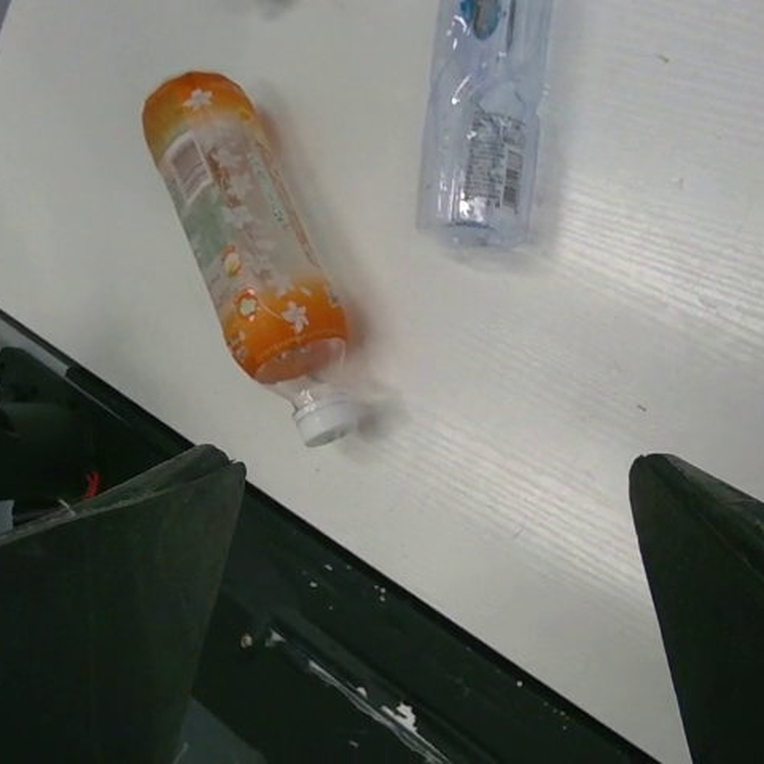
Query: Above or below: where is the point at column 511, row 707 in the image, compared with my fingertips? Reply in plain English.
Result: In the image, the point at column 511, row 707 is below the fingertips.
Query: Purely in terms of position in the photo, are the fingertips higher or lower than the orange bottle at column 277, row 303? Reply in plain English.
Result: The fingertips are lower in the photo.
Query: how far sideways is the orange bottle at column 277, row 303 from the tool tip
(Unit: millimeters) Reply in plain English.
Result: 81 millimeters to the left, more or less.
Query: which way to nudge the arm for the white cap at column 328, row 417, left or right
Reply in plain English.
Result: That's left.
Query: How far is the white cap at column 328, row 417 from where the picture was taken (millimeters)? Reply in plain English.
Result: 348 millimeters, roughly.
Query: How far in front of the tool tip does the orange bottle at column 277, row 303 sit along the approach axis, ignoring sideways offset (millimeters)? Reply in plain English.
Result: Roughly 167 millimeters ahead of the tips.
